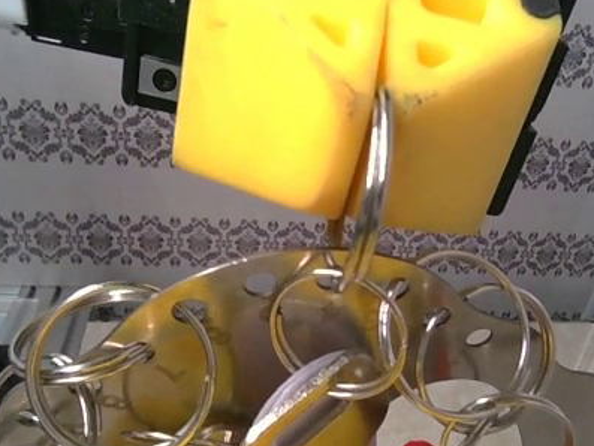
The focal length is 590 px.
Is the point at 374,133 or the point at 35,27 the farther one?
the point at 35,27

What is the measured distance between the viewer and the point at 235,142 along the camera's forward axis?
3.10 inches

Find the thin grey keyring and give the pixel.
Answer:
(374, 175)

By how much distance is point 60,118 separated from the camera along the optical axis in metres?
0.647

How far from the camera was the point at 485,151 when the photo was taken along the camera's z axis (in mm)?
79

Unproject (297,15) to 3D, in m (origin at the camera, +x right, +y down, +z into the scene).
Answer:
(0.000, -0.024, 0.069)

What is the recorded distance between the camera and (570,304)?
2.844 ft

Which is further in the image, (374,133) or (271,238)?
(271,238)

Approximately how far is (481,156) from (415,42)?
18mm

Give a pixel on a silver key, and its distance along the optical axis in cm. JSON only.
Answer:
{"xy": [308, 430], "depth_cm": 8.8}

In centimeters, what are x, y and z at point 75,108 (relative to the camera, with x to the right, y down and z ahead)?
(-23.6, -12.1, 64.4)

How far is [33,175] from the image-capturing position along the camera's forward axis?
0.673m

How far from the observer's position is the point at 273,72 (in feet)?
0.231

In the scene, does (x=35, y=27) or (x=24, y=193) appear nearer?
(x=35, y=27)

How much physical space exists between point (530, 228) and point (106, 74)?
566mm

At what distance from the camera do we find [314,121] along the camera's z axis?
67 mm

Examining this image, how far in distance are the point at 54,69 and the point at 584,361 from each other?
27.63 inches

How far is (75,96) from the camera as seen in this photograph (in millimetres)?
638

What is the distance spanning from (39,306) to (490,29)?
2.371 ft
